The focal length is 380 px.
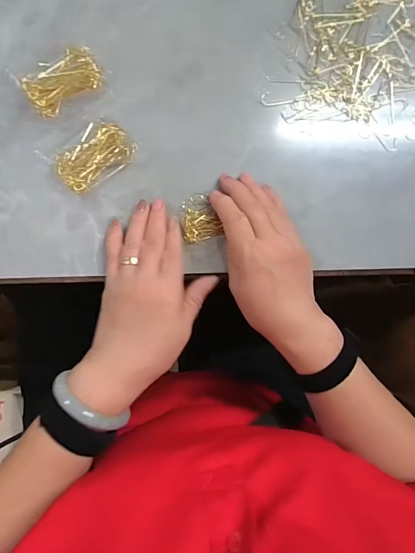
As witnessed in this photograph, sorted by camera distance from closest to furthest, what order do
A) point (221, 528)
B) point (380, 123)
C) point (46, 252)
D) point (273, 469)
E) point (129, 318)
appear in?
point (221, 528)
point (273, 469)
point (129, 318)
point (46, 252)
point (380, 123)

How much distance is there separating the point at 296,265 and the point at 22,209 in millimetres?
254

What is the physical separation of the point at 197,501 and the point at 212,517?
0.55 inches

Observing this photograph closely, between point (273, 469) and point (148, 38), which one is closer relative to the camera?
point (273, 469)

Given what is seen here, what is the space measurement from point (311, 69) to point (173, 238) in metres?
0.23

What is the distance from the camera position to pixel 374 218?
0.38 m

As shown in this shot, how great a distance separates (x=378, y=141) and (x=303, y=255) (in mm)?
155

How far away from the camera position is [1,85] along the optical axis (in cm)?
35.1

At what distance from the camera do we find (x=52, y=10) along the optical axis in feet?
1.20

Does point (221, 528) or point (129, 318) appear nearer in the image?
point (221, 528)

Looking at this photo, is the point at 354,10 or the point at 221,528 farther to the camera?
the point at 354,10

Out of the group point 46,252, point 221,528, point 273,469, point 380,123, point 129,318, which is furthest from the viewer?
point 380,123

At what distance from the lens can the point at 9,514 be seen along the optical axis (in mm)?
272

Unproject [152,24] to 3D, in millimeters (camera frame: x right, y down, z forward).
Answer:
(-54, -246, 369)

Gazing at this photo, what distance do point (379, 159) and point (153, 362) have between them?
0.977ft

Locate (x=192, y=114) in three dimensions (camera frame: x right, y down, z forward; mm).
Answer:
(-14, -156, 364)

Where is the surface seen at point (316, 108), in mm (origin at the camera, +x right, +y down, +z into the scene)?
(109, -169, 380)

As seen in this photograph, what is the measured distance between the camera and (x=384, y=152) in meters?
0.38

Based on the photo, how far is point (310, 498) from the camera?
0.24 meters

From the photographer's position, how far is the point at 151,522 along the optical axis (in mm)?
228

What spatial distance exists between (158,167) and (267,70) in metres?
0.15

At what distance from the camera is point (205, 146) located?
36.2 cm

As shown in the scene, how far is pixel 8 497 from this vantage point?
10.93 inches
